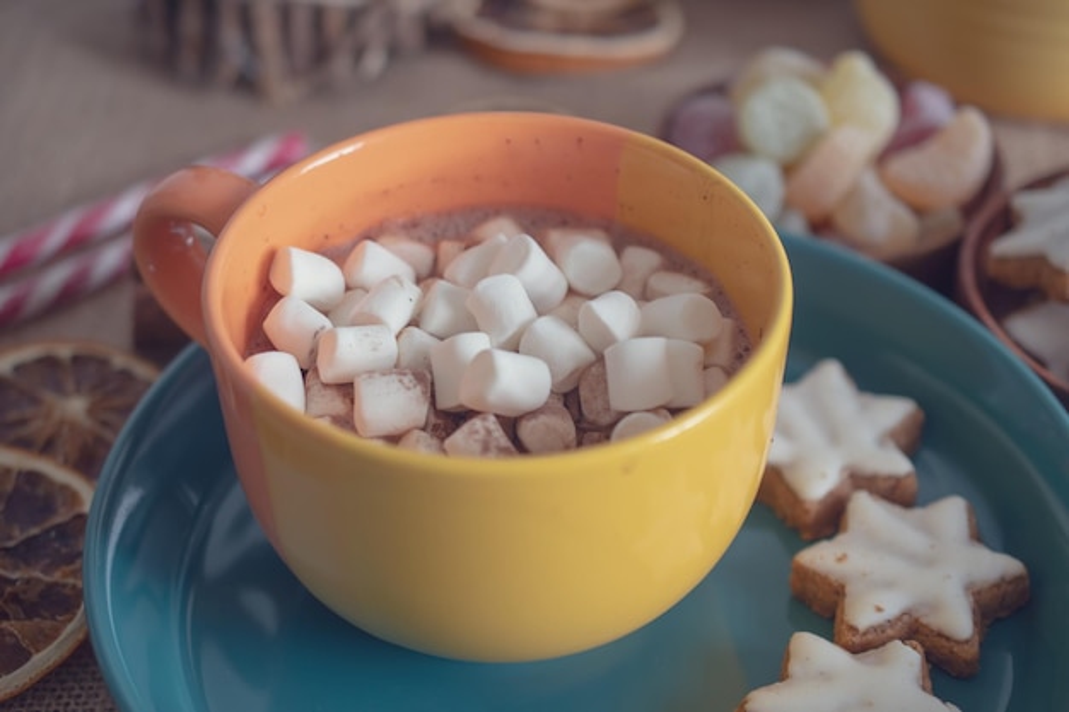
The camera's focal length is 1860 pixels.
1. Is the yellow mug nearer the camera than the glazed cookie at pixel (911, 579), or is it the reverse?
Going with the yellow mug.
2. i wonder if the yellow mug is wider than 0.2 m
no
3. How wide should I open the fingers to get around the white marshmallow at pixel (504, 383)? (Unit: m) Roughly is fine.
That'd be about 0.01 m.
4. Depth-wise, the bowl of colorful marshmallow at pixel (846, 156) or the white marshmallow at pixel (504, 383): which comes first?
The closer one is the white marshmallow.
